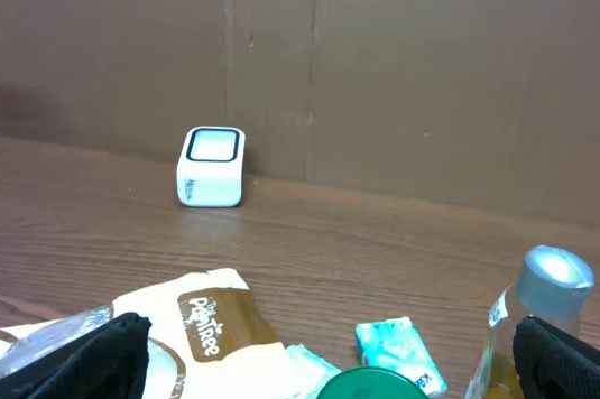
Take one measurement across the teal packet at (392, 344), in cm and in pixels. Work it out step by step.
True size ≈ 6.9 cm
Edge pixels: (357, 327), (435, 366)
Apparent size = √((435 − 357)² + (366 − 327)²) = 87 px
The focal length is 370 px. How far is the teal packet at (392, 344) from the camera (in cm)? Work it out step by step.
Depth = focal length × true size / apparent size = 370 × 6.9 / 87 = 29.3 cm
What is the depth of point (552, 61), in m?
0.504
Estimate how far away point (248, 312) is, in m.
0.301
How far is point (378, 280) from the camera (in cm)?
41.1
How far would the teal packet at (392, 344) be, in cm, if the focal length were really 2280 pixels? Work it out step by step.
Depth = focal length × true size / apparent size = 2280 × 6.9 / 87 = 180.8 cm
